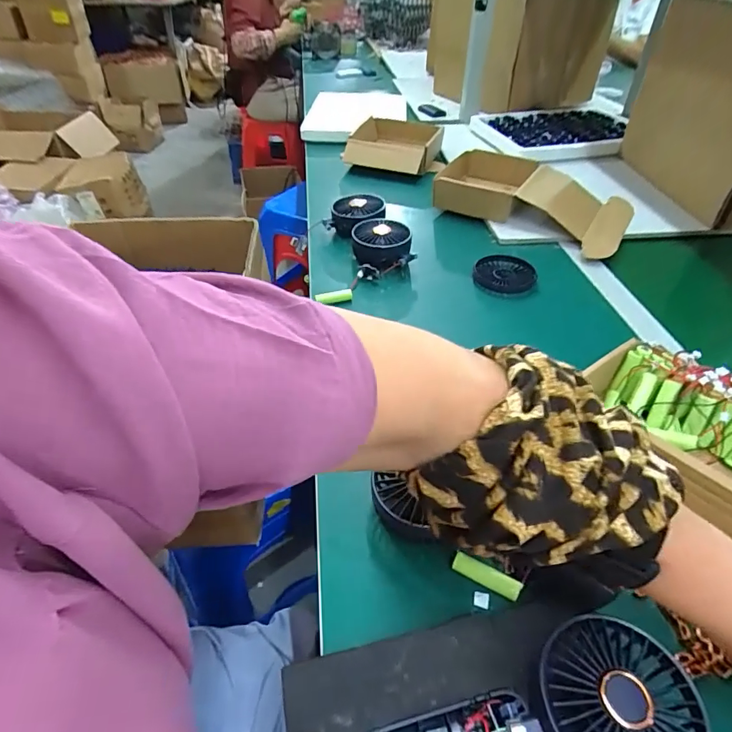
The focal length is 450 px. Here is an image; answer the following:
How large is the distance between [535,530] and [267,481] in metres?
0.127

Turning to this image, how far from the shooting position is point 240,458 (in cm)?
18.6

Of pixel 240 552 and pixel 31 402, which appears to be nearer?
pixel 31 402

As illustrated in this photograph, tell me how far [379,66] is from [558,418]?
1895 mm

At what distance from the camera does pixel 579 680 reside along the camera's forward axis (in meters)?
0.252

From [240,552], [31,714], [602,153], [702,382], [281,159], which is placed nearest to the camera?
[31,714]

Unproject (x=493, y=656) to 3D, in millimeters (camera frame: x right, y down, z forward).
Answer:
(79, 180, 280)

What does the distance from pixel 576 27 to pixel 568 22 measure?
24mm

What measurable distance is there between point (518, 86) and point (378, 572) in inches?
47.76

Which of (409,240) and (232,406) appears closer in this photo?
(232,406)

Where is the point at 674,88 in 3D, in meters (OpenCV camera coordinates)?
(0.570, -0.513, 0.835)

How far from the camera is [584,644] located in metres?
0.264

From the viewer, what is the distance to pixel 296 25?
185.5 cm

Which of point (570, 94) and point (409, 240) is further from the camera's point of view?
point (570, 94)

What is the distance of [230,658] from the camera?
1.553 feet

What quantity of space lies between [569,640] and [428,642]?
8.4 cm

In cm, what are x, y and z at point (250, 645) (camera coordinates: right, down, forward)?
(-12.7, 30.8, 49.9)

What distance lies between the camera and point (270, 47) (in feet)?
6.069

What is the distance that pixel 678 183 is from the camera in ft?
2.947

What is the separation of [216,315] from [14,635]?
0.409 ft

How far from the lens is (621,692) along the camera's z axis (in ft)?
0.811

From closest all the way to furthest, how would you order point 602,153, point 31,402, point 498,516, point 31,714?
point 31,402 < point 31,714 < point 498,516 < point 602,153

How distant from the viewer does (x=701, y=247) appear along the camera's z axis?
29.12 inches
